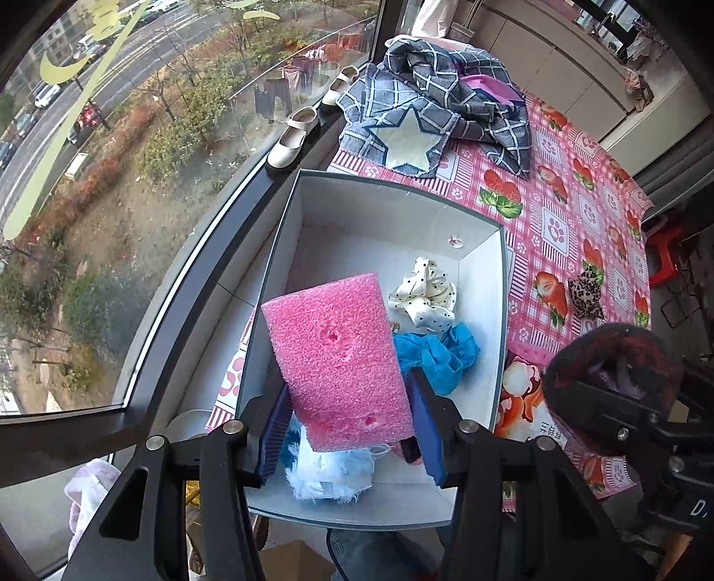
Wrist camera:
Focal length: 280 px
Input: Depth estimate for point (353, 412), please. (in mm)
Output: roughly 117 millimeters
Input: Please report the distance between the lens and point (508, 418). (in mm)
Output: roughly 232 millimeters
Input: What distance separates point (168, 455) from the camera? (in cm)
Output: roughly 6 centimeters
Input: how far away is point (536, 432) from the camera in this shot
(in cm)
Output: roughly 23 centimeters
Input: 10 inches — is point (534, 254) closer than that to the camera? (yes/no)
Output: no
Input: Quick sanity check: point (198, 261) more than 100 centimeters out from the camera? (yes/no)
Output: no
